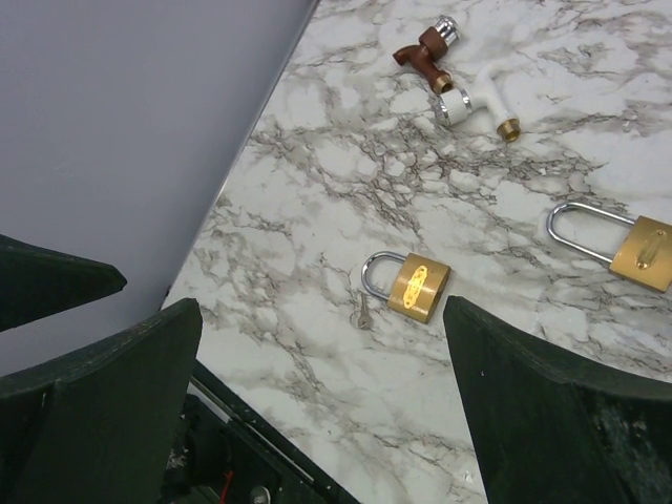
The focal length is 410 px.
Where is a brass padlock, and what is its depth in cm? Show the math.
Position in the image: (418, 286)
Edge pixels: (390, 306), (414, 254)
Apparent size = sqrt((414 - 390)^2 + (306 - 254)^2) = 57 px
Real size: about 6.4 cm
Depth = focal length * real size / apparent size = 410 * 6.4 / 57 = 46.0 cm
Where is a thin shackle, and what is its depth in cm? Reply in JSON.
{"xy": [572, 205], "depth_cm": 40.1}
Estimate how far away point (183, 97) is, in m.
0.642
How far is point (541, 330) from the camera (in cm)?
39.0
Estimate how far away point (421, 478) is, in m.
0.405
